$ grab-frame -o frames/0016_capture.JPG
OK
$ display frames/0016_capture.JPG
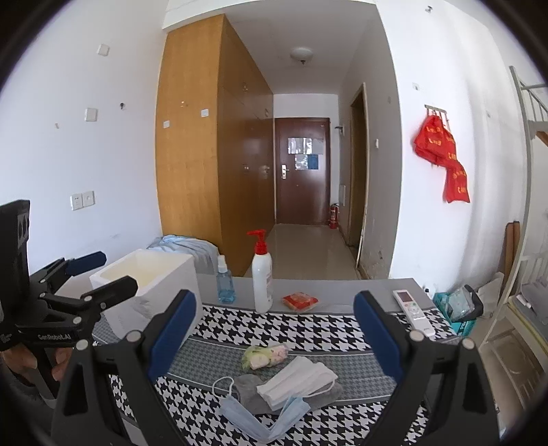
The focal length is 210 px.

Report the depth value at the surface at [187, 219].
about 155.9 cm
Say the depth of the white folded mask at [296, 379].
about 27.0 cm
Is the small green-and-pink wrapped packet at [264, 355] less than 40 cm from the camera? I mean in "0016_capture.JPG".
yes
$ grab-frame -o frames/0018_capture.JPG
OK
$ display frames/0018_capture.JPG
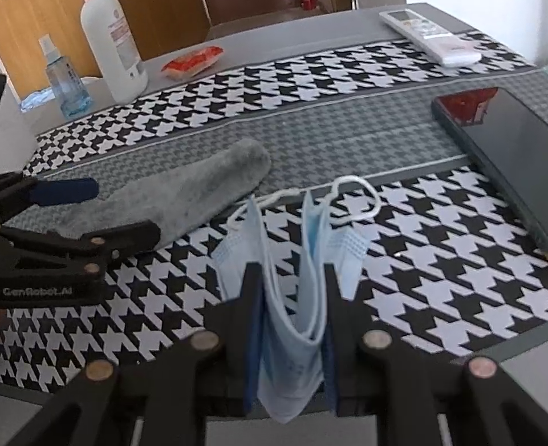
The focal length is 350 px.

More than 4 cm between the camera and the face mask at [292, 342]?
yes
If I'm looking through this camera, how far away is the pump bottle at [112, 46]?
about 34.1 cm
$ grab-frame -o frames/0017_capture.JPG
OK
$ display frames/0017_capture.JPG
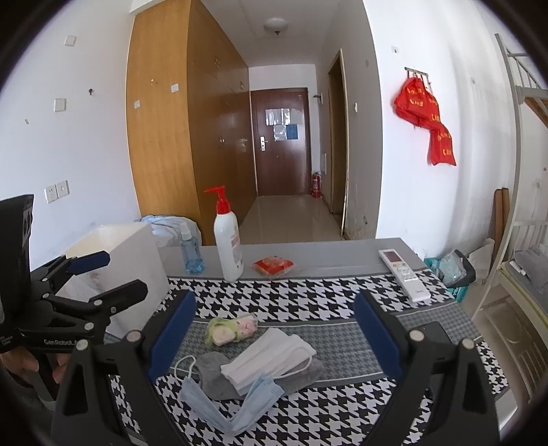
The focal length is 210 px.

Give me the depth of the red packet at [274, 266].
about 43.8 cm
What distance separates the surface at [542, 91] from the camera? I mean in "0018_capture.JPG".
about 23.5 cm
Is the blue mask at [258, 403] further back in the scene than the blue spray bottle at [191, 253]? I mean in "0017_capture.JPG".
no
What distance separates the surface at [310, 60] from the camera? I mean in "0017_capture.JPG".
about 265.0 cm
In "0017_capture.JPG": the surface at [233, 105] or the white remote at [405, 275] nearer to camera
the white remote at [405, 275]
